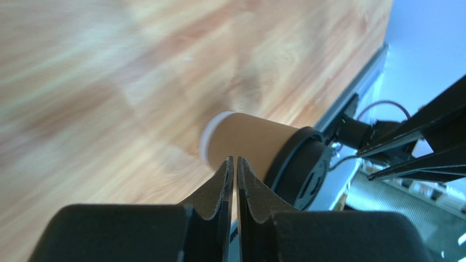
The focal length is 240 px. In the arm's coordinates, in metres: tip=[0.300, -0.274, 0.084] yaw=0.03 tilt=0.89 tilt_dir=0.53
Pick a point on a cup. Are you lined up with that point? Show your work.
Cup: at (249, 143)
Where the gripper would land if it went straight down: (168, 126)
Error right in the picture ≈ 0.038 m
Error up in the picture ≈ -0.009 m
Picture right, in the arm's axes = (cos(yaw), sin(yaw)) = (cos(0.03), sin(0.03)) = (1.000, 0.030)
Picture up, in the arm's axes = (-sin(yaw), cos(yaw)) = (-0.030, 1.000)
Move = error right * picture right + error up * picture up = 0.038 * (1.000, 0.030) + (-0.009) * (-0.030, 1.000) = (0.038, -0.008) m
Goal = tip + move = (0.300, -0.274) + (0.038, -0.008) = (0.338, -0.282) m
Length of the move = sqrt(0.038^2 + (-0.008)^2) = 0.039 m
Lined up (within 0.02 m)? 0.039 >= 0.02, so no
